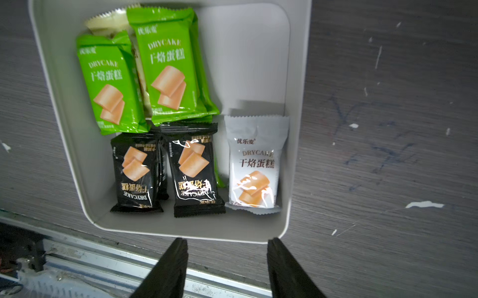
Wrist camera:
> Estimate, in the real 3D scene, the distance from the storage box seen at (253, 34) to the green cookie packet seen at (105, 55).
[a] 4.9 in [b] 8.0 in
a
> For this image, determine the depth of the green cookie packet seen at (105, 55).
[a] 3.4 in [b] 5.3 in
b
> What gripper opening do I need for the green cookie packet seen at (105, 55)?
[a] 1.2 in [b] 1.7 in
b
